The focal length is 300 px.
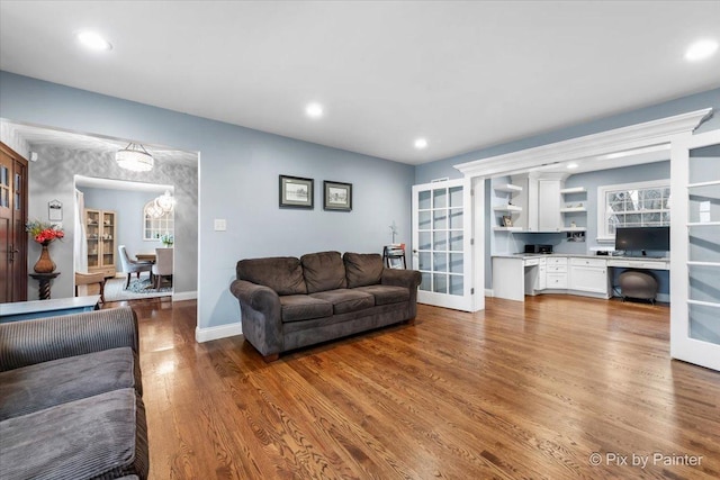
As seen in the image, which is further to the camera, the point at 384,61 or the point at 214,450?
the point at 384,61

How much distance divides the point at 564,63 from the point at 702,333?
2.64m

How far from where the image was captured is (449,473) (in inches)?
56.6

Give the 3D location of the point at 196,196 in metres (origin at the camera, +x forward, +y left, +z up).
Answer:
(5.57, 3.01, 0.81)

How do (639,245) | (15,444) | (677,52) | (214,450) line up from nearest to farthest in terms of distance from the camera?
(15,444)
(214,450)
(677,52)
(639,245)

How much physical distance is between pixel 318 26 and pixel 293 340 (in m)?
2.49

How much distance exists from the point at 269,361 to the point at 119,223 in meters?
8.02

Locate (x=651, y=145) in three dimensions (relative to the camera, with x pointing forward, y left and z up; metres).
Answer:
(2.92, -2.81, 0.91)

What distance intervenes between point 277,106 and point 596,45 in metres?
2.60

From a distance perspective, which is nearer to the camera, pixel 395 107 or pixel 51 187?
pixel 395 107

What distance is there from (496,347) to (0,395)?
3.36 metres

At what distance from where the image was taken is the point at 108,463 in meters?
0.83

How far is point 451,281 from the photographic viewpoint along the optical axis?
479cm

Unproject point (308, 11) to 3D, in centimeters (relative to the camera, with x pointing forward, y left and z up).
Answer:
(175, 29, 132)

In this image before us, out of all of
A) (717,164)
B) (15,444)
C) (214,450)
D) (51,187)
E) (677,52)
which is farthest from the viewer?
(51,187)

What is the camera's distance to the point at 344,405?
2.02 m

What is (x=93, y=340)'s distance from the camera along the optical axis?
1652 mm

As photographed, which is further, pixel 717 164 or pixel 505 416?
pixel 717 164

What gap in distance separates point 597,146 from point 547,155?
1.63ft

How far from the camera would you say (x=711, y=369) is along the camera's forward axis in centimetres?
251

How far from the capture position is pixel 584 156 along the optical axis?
11.2 feet

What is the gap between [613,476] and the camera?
55.7 inches

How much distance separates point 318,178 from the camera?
421 centimetres
